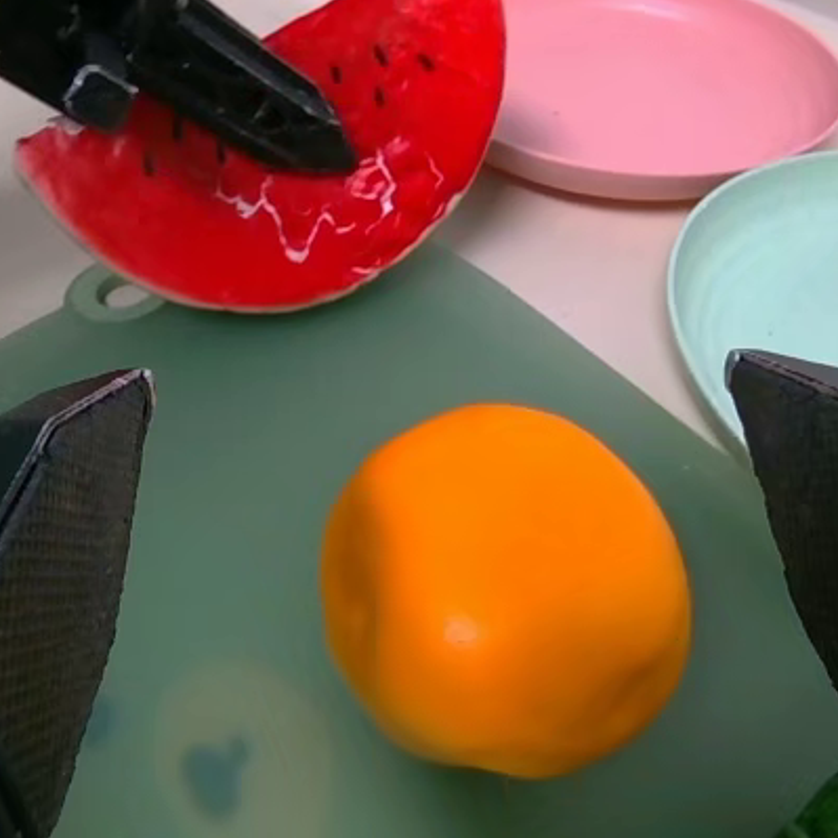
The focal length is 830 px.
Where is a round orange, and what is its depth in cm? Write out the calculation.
Pixel: (505, 582)
Edge pixels: (412, 428), (592, 761)
Size in pixels = √((592 - 412)² + (761 - 428)²) = 379 px
Physical size ≈ 7.0 cm
Depth = focal length · physical size / size in pixels = 830 · 7.0 / 379 = 15.3 cm
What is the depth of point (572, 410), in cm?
24.3
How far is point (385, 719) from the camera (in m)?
0.151
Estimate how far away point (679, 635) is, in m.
0.158
